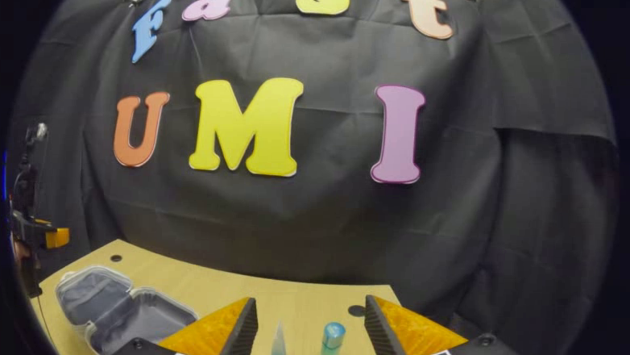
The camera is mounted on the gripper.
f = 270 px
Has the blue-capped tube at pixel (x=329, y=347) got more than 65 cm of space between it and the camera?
No.
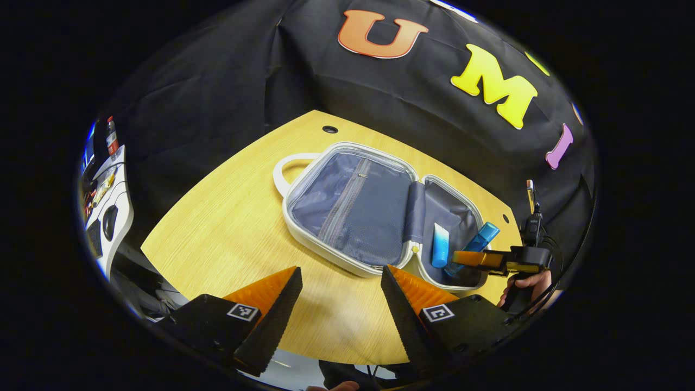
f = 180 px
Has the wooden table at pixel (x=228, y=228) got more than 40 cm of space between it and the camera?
No.
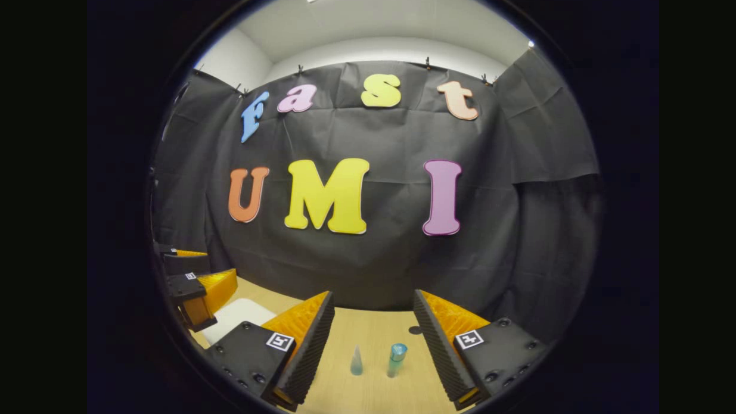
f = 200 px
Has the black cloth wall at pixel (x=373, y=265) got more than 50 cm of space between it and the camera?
Yes.
